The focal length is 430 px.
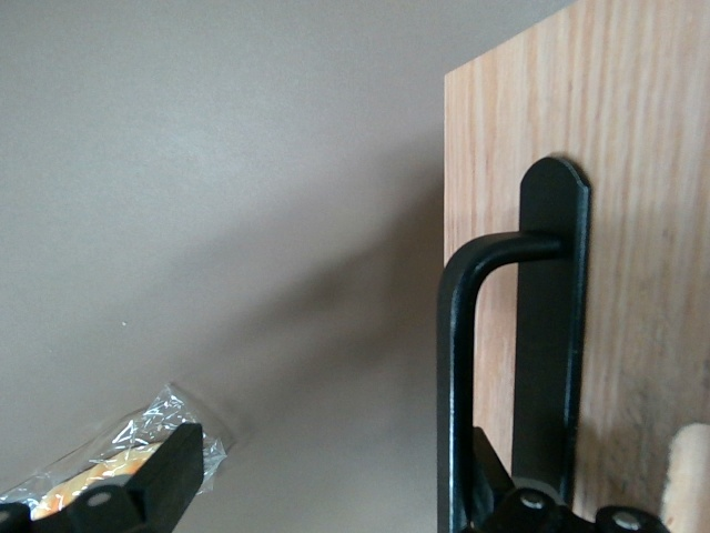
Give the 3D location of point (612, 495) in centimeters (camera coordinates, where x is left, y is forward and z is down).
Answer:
(-7.3, 12.2, 6.4)

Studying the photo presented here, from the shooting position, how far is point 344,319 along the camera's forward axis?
36.8 centimetres

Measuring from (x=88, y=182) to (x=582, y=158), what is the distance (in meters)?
0.32

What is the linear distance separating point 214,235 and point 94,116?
0.11 meters

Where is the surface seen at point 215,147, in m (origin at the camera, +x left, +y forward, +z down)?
(0.106, 0.319, -0.093)

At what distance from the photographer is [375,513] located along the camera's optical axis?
40.4 centimetres

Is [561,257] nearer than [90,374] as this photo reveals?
Yes

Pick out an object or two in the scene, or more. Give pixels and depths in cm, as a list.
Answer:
- handle bar (454, 368): 12.3 cm

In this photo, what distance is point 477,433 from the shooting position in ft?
0.45

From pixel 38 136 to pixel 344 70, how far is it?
21.9 cm

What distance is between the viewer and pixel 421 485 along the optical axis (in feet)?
1.35

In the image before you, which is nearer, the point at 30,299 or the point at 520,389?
the point at 520,389

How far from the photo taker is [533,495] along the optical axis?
10.0 cm

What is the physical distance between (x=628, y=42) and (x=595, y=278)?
6.1 cm

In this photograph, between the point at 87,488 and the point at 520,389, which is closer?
the point at 520,389

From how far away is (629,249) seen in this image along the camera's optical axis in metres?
0.11

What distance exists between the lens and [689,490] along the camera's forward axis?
9.9cm

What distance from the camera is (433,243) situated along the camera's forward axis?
0.37m
